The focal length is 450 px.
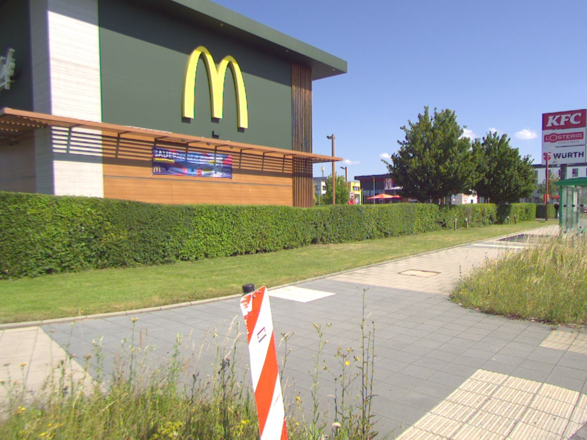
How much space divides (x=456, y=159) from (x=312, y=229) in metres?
10.9

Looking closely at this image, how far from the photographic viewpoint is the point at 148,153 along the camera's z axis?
57.6 ft

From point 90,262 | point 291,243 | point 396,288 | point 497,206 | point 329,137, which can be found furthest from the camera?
point 497,206

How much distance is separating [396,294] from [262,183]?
1498 cm

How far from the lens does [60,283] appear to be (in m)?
8.89

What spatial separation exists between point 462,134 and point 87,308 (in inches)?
858

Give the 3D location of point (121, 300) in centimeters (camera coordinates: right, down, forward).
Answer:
(-266, 121, 715)

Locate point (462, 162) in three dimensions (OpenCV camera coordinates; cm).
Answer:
(857, -280, 2218)

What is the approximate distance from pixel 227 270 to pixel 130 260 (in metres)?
2.43

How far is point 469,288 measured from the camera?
24.8 feet

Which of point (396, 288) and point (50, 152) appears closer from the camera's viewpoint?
point (396, 288)

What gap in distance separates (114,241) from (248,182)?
1111cm

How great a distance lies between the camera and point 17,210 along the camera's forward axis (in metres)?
9.36

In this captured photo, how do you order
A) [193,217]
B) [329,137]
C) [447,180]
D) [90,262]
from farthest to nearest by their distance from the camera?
[329,137], [447,180], [193,217], [90,262]

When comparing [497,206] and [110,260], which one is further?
[497,206]

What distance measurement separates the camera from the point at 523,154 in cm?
3049

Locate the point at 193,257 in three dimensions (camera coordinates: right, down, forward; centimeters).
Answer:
(-263, 94, 1204)

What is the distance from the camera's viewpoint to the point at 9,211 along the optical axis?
30.4 ft

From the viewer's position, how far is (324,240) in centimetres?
1618

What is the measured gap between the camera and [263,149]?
21.3 m

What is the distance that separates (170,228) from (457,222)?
1833 centimetres

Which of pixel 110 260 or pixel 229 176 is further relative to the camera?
pixel 229 176

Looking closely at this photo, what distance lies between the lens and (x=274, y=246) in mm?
14031
